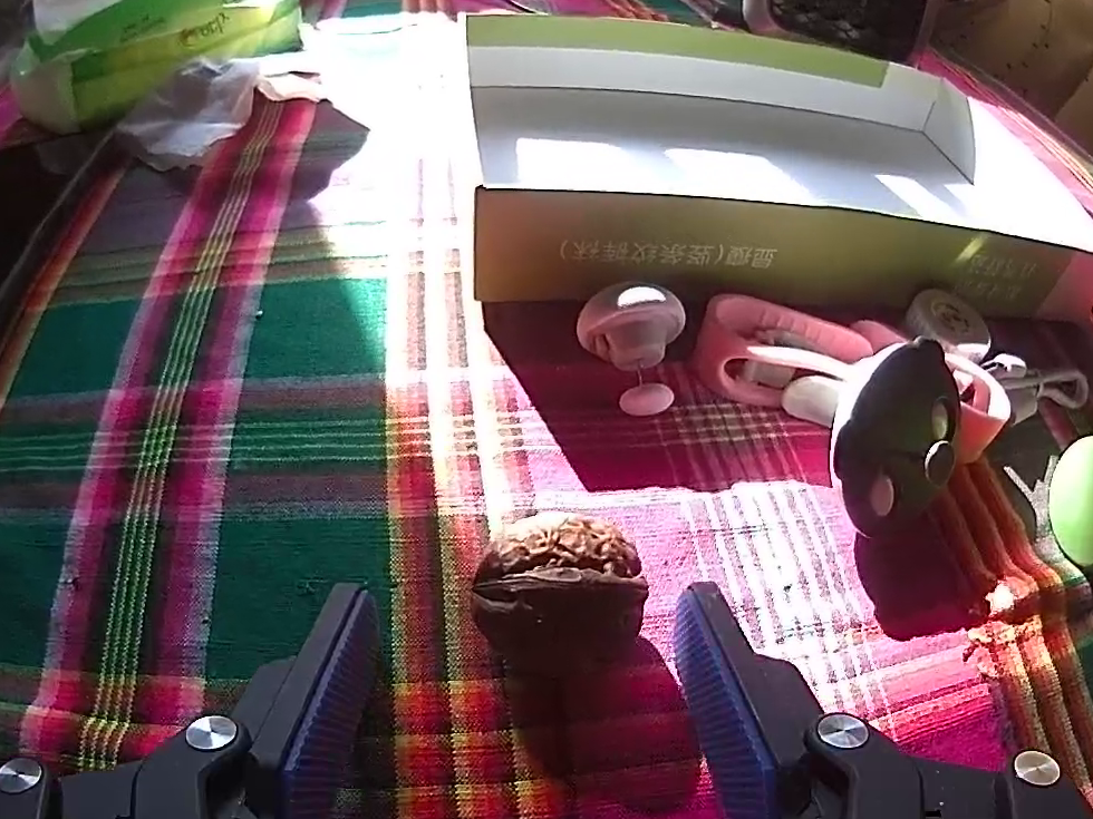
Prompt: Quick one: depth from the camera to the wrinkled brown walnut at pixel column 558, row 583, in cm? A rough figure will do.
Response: 11cm

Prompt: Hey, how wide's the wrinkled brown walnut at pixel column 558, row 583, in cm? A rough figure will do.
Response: 3cm

